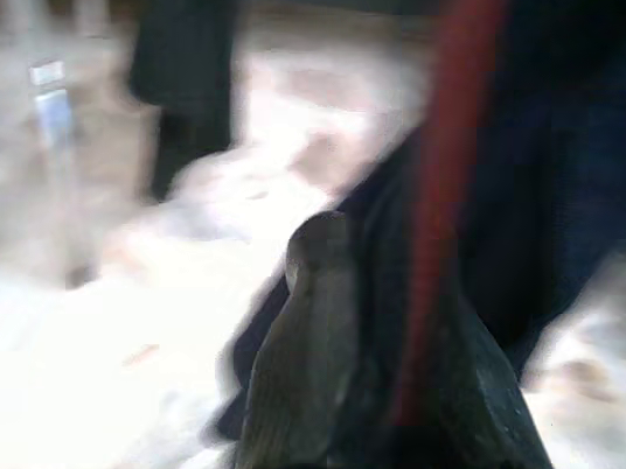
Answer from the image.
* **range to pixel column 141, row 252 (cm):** 90.7
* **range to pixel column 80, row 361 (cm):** 76.3
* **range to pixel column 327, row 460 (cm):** 6.8
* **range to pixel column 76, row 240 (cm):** 81.3
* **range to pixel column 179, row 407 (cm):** 75.4
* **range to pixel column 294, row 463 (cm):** 7.0
